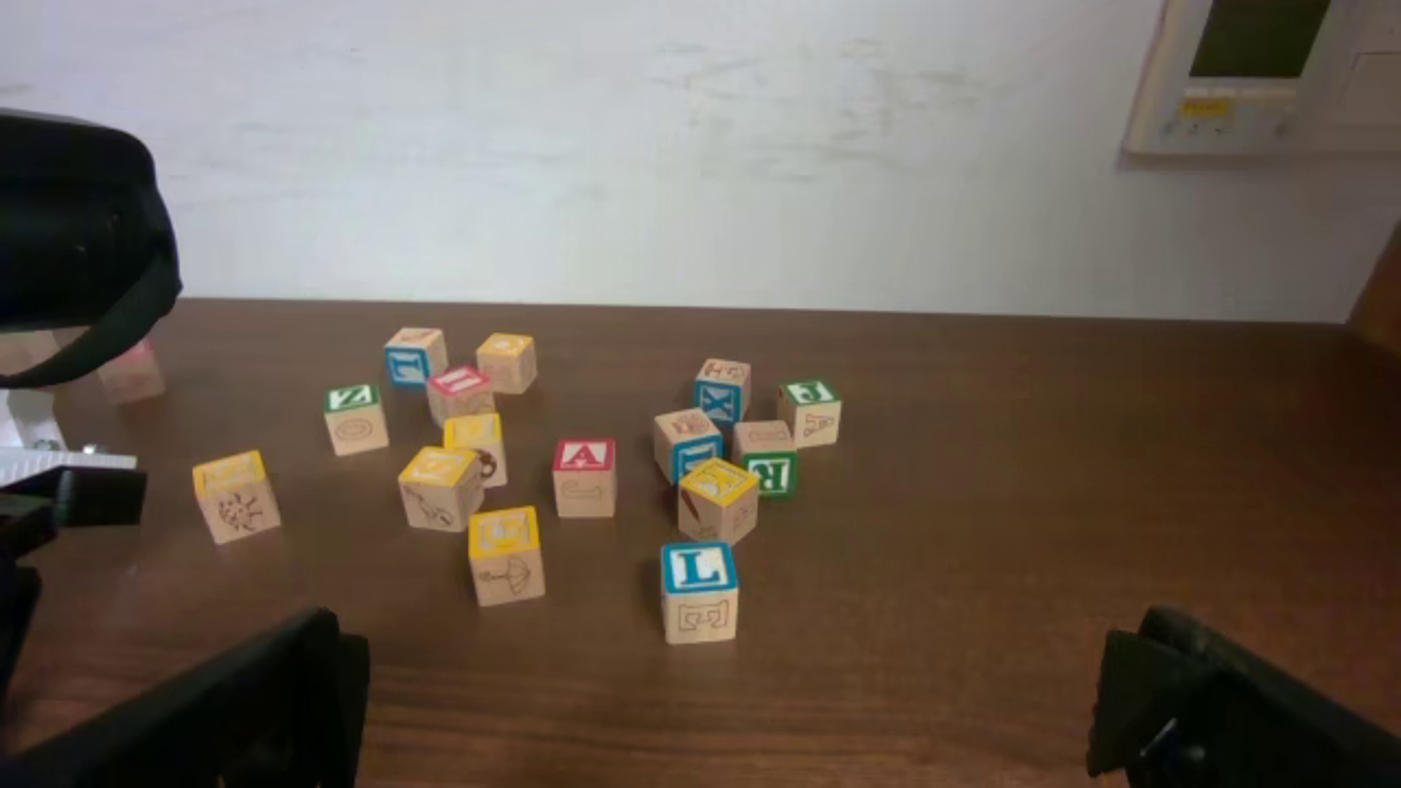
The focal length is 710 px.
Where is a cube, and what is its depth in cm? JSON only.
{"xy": [235, 500], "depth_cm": 35.5}
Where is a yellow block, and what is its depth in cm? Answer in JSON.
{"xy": [504, 532], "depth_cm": 32.2}
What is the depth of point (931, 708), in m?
0.279
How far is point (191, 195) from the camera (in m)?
0.596
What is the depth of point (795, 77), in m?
0.547
